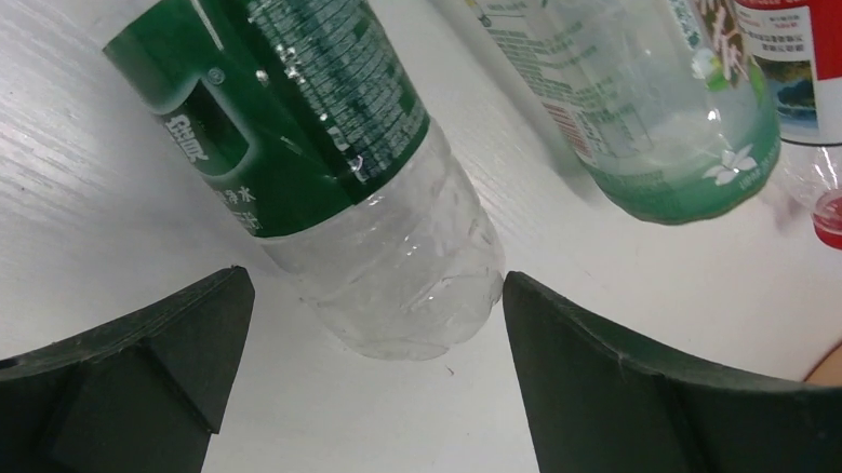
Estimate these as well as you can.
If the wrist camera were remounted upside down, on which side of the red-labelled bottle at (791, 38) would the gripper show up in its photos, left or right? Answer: Right
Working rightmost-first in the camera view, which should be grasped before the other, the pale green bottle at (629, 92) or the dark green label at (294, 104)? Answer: The pale green bottle
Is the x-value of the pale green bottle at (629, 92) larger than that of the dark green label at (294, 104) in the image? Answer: Yes
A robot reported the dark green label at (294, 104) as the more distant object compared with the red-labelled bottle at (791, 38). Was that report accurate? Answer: No
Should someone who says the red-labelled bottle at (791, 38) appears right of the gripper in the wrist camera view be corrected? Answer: No
